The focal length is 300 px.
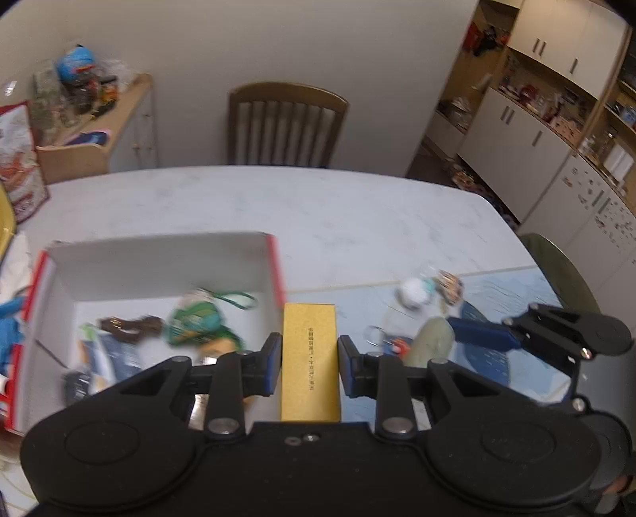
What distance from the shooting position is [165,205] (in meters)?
0.458

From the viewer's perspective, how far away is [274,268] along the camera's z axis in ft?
0.951

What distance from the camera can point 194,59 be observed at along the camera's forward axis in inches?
31.43

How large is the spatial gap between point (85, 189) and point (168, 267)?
34.3 centimetres

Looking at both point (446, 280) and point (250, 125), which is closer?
point (446, 280)

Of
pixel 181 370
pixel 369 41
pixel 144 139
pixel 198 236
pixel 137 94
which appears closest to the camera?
pixel 181 370

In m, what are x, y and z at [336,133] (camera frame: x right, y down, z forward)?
(0.096, -0.539, 1.069)

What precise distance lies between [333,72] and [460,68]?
227.3 centimetres

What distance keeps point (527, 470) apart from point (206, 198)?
53.2cm

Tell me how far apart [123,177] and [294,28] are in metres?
0.829

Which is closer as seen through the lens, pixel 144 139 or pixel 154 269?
pixel 154 269

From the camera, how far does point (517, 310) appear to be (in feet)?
1.598

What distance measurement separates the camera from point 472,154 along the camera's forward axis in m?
2.257

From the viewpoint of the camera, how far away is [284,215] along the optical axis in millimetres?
500

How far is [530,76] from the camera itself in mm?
1648

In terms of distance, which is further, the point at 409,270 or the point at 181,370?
the point at 409,270

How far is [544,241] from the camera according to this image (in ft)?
2.196

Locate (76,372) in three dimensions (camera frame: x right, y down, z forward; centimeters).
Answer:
(-26.3, 11.2, 23.8)

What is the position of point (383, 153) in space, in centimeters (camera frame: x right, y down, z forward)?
(35.7, -59.6, 138.1)

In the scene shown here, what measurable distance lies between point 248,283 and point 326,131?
3.115 feet

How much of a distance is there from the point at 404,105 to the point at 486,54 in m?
2.054

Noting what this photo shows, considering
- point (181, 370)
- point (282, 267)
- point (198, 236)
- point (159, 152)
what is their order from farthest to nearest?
point (159, 152) > point (282, 267) > point (198, 236) > point (181, 370)

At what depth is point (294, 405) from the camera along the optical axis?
0.433ft
